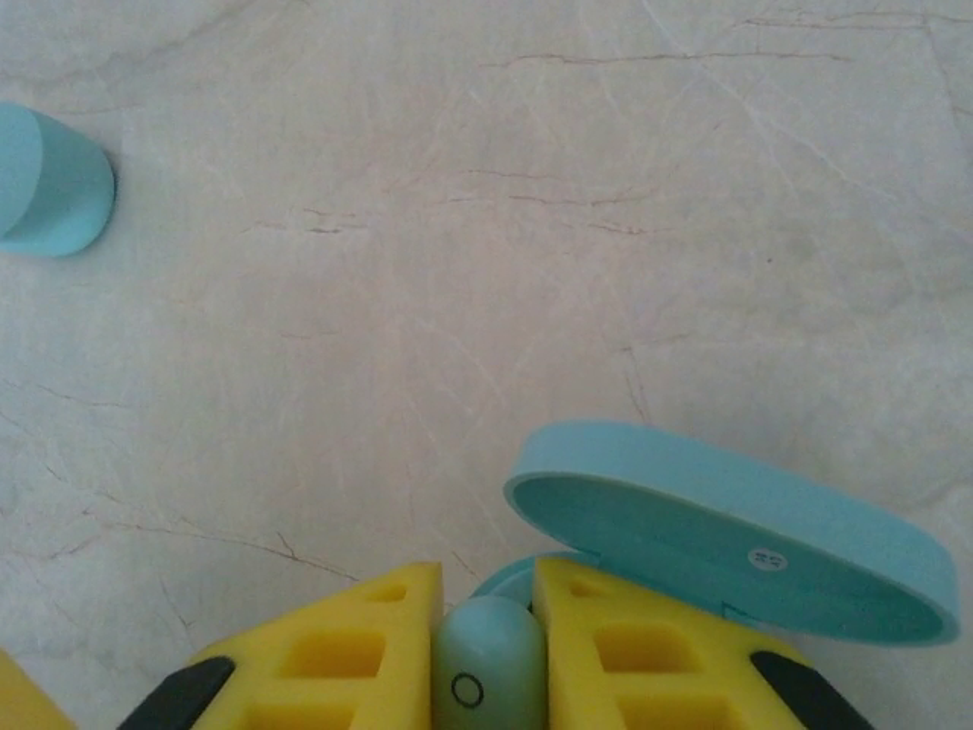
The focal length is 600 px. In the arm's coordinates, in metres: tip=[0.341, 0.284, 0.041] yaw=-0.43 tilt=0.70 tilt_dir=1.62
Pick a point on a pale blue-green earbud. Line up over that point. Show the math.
Pale blue-green earbud: at (487, 677)
Spot straight below the gripper: (540, 561)
Gap right in the picture: about 0.008 m (measured parallel to the ground, though from here the point appears left of the landing spot)
Gap up in the picture: about -0.004 m
Picture right, in the arm's axes = (cos(yaw), sin(yaw)) = (cos(-0.43), sin(-0.43)) = (0.909, -0.417)
Picture up, in the arm's axes = (-sin(yaw), cos(yaw)) = (0.417, 0.909)
Move = gap right * picture right + gap up * picture up = 0.008 * (0.909, -0.417) + (-0.004) * (0.417, 0.909) = (0.006, -0.007) m
Goal = tip + move = (0.341, 0.284) + (0.006, -0.007) = (0.347, 0.277) m
Distance to move = sqrt(0.006^2 + (-0.007)^2) = 0.009 m
Lined up already (within 0.02 m)? 0.009 < 0.02, so yes
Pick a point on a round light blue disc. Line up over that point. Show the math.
Round light blue disc: at (53, 183)
Spot straight below the gripper: (540, 561)
Gap right in the picture: about -0.128 m
Gap up in the picture: about 0.096 m
Picture right, in the arm's axes = (cos(yaw), sin(yaw)) = (cos(-0.43), sin(-0.43)) = (0.909, -0.417)
Picture up, in the arm's axes = (-sin(yaw), cos(yaw)) = (0.417, 0.909)
Move = gap right * picture right + gap up * picture up = -0.128 * (0.909, -0.417) + 0.096 * (0.417, 0.909) = (-0.076, 0.141) m
Goal = tip + move = (0.341, 0.284) + (-0.076, 0.141) = (0.265, 0.425) m
Distance to move = sqrt((-0.076)^2 + 0.141^2) = 0.160 m
Lined up already (within 0.02 m)? 0.160 >= 0.02, so no
